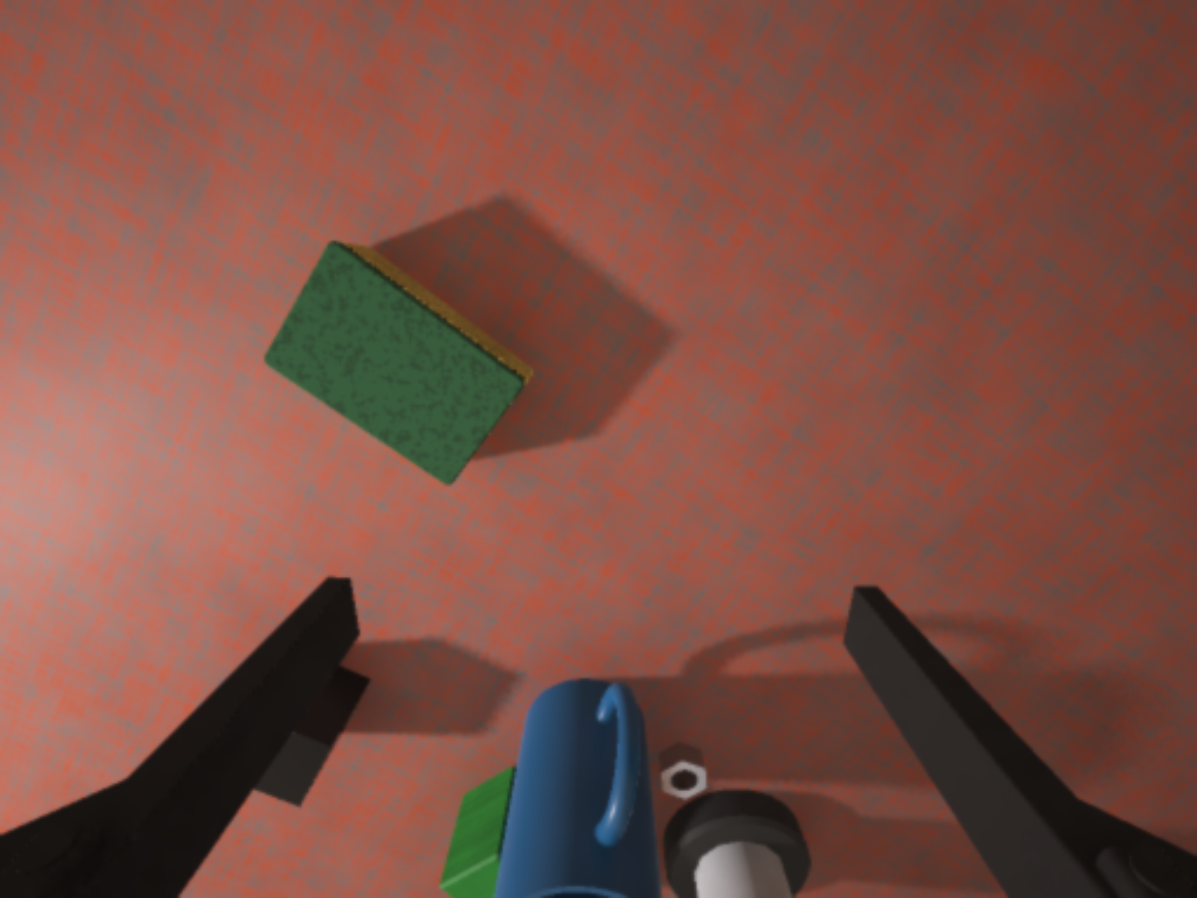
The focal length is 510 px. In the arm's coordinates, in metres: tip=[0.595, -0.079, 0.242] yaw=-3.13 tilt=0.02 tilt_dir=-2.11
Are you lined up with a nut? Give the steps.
Nut: pixel (683, 779)
Spot straight below the gripper: (600, 431)
Offset right in the image ≈ 0.052 m
Offset up in the image ≈ -0.217 m
Image right, in the arm's axes = (cos(yaw), sin(yaw)) = (cos(-3.13), sin(-3.13)) = (-1.000, -0.012)
Image up, in the arm's axes = (-sin(yaw), cos(yaw)) = (0.012, -1.000)
Move = offset right * image right + offset up * image up = 0.052 * (-1.000, -0.012) + (-0.217) * (0.012, -1.000) = (-0.055, 0.216) m
New position = tip + move = (0.595, -0.079) + (-0.055, 0.216) = (0.540, 0.137) m
Distance to move = sqrt((-0.055)^2 + 0.216^2) = 0.223 m
Lined up (within 0.02 m)? 0.223 >= 0.02, so no
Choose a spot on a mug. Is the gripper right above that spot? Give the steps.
Mug: pixel (576, 798)
Spot straight below the gripper: (600, 431)
Offset right in the image ≈ -0.010 m
Offset up in the image ≈ -0.148 m
Image right, in the arm's axes = (cos(yaw), sin(yaw)) = (cos(-3.13), sin(-3.13)) = (-1.000, -0.012)
Image up, in the arm's axes = (-sin(yaw), cos(yaw)) = (0.012, -1.000)
Move = offset right * image right + offset up * image up = -0.010 * (-1.000, -0.012) + (-0.148) * (0.012, -1.000) = (0.008, 0.148) m
New position = tip + move = (0.595, -0.079) + (0.008, 0.148) = (0.603, 0.069) m
Distance to move = sqrt(0.008^2 + 0.148^2) = 0.148 m
Lined up (within 0.02 m)? 0.148 >= 0.02, so no
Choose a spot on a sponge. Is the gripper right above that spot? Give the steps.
Sponge: pixel (396, 361)
Spot straight below the gripper: (600, 431)
Offset right in the image ≈ -0.084 m
Offset up in the image ≈ 0.038 m
Image right, in the arm's axes = (cos(yaw), sin(yaw)) = (cos(-3.13), sin(-3.13)) = (-1.000, -0.012)
Image up, in the arm's axes = (-sin(yaw), cos(yaw)) = (0.012, -1.000)
Move = offset right * image right + offset up * image up = -0.084 * (-1.000, -0.012) + 0.038 * (0.012, -1.000) = (0.084, -0.037) m
New position = tip + move = (0.595, -0.079) + (0.084, -0.037) = (0.679, -0.116) m
Distance to move = sqrt(0.084^2 + (-0.037)^2) = 0.092 m
Lined up (within 0.02 m)? 0.092 >= 0.02, so no
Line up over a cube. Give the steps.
Cube: pixel (314, 737)
Spot straight below the gripper: (600, 431)
Offset right in the image ≈ -0.140 m
Offset up in the image ≈ -0.145 m
Image right, in the arm's axes = (cos(yaw), sin(yaw)) = (cos(-3.13), sin(-3.13)) = (-1.000, -0.012)
Image up, in the arm's axes = (-sin(yaw), cos(yaw)) = (0.012, -1.000)
Move = offset right * image right + offset up * image up = -0.140 * (-1.000, -0.012) + (-0.145) * (0.012, -1.000) = (0.138, 0.147) m
New position = tip + move = (0.595, -0.079) + (0.138, 0.147) = (0.733, 0.068) m
Distance to move = sqrt(0.138^2 + 0.147^2) = 0.202 m
Lined up before moving (within 0.02 m)? 0.202 >= 0.02, so no
